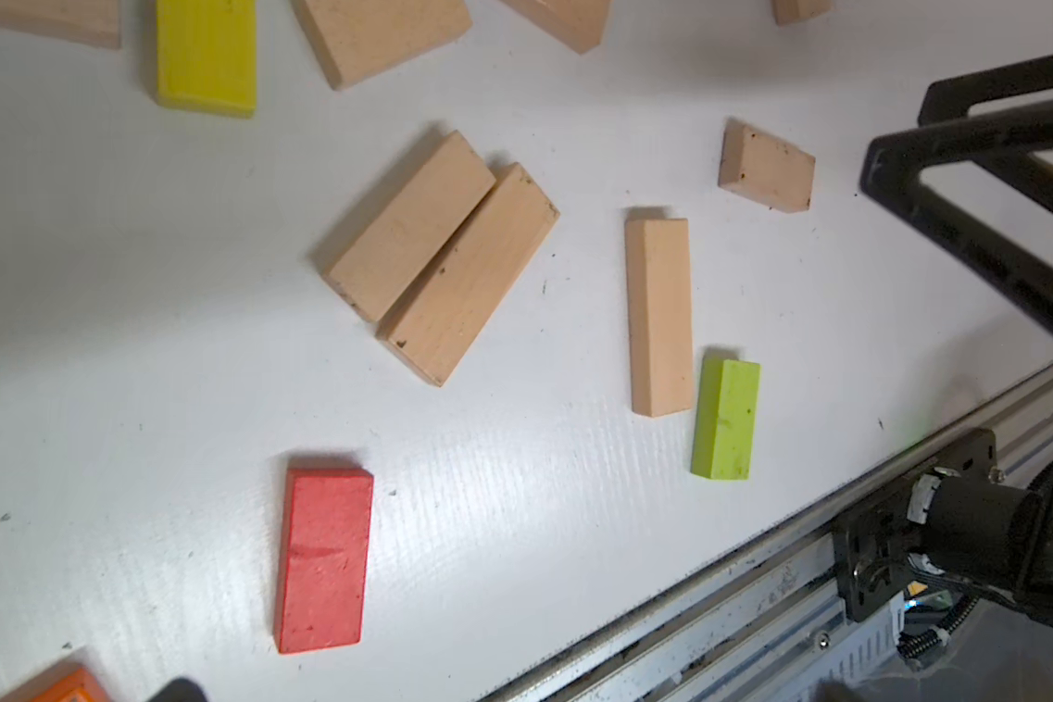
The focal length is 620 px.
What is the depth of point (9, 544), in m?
0.188
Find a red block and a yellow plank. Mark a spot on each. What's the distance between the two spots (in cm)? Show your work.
Red block: pixel (323, 494), depth ≈ 22.1 cm
Yellow plank: pixel (206, 27), depth ≈ 19.4 cm
Difference across the image ≈ 14.5 cm
Depth difference = 22.1 - 19.4 = 2.7 cm
Distance = sqrt(difference across the image^2 + depth difference^2) = sqrt(14.5^2 + 2.7^2) = 14.7 cm
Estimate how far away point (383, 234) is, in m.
0.226
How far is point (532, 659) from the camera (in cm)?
28.7
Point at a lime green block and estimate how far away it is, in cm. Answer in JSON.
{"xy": [731, 378], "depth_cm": 32.1}
